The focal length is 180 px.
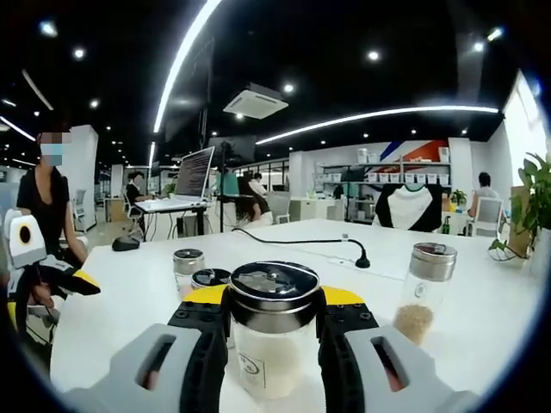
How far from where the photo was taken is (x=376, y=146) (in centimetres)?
449.4

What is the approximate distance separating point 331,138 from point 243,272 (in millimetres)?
5883

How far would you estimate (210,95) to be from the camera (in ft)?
1.724

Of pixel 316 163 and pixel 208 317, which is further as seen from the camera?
pixel 316 163

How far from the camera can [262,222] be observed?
82.33 inches

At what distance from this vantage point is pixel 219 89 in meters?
2.768

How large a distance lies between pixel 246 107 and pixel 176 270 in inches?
133.64

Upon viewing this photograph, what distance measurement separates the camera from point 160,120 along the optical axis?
10.280 feet

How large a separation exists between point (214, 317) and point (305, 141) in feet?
19.366

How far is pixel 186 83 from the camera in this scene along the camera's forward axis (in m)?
0.647

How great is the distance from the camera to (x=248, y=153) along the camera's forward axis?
1981 millimetres

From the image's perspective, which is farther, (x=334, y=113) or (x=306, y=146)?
(x=306, y=146)

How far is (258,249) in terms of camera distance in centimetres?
51.7

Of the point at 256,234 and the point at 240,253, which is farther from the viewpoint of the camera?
the point at 256,234

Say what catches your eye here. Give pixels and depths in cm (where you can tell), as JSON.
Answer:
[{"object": "black cable", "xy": [362, 259]}, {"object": "person", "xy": [43, 202]}, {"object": "white table", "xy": [129, 310]}, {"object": "seasoning bottle", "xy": [269, 357], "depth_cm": 8.1}]

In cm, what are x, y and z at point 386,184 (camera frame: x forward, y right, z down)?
(101.3, 72.5, -14.3)

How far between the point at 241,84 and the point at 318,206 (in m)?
2.689

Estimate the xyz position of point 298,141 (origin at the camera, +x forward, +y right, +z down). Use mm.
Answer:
(5444, 760, -2050)
